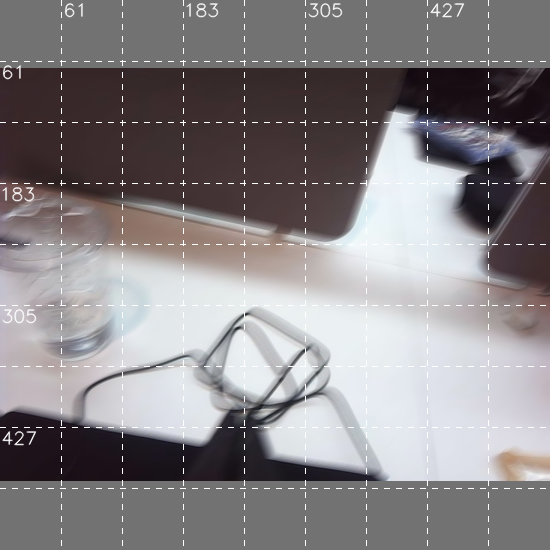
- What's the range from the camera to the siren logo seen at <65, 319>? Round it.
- Around 36 cm.
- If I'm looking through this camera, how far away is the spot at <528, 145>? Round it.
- Around 106 cm.
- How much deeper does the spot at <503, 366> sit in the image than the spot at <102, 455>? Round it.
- Around 15 cm.
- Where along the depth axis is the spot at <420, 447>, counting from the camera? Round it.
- Around 40 cm.
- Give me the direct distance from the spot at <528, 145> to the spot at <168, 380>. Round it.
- Around 112 cm.
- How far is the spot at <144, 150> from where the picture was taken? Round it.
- Around 53 cm.
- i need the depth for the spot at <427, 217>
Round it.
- Around 73 cm.
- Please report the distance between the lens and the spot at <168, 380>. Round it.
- Around 41 cm.
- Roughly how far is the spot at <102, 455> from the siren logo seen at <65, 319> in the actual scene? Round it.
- Around 13 cm.
